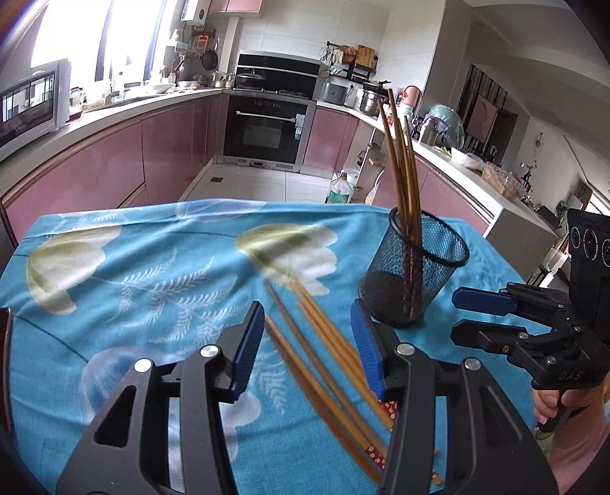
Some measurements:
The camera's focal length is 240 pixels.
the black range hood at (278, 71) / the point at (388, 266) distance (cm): 263
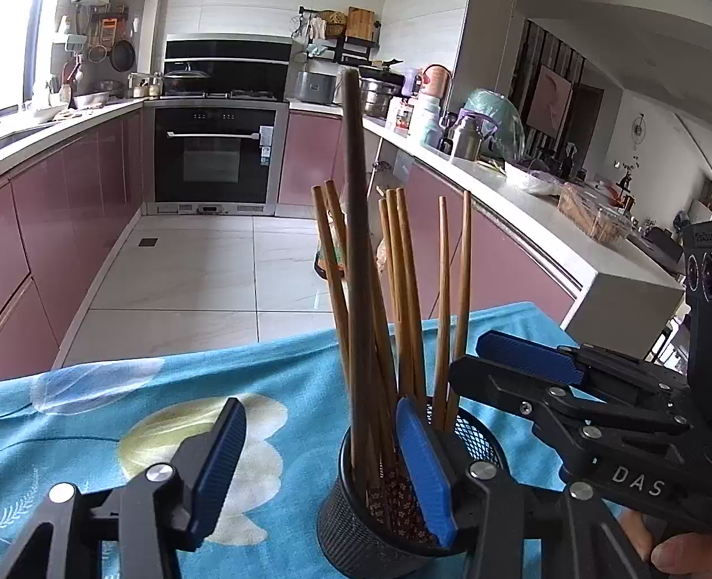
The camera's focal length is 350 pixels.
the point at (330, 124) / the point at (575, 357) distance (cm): 218
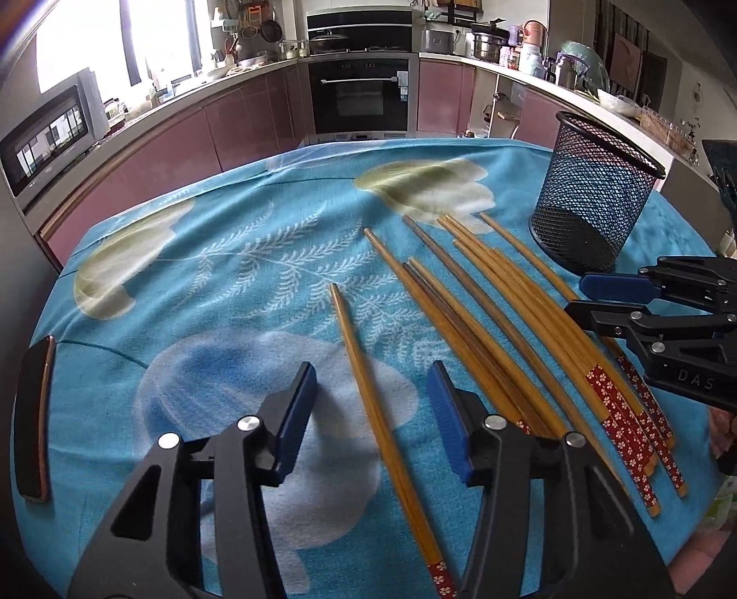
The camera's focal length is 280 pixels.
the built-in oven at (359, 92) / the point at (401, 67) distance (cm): 39
